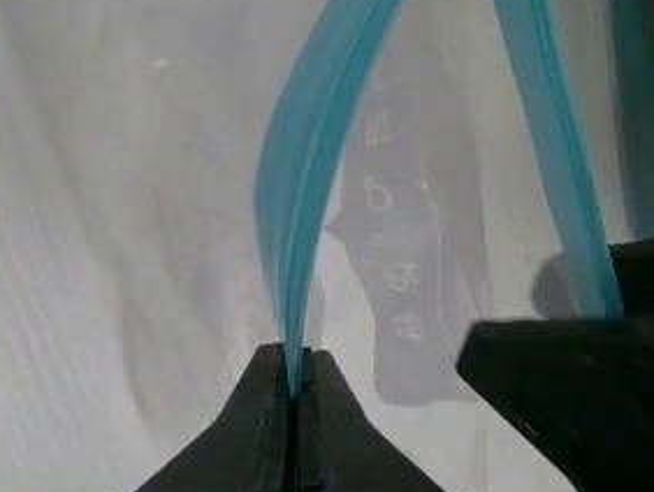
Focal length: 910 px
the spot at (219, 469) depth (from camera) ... 0.091 m
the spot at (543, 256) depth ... 0.351 m
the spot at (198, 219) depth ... 0.303 m
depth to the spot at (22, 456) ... 0.299 m
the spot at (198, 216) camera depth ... 0.303 m
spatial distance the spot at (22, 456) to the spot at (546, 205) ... 0.210 m
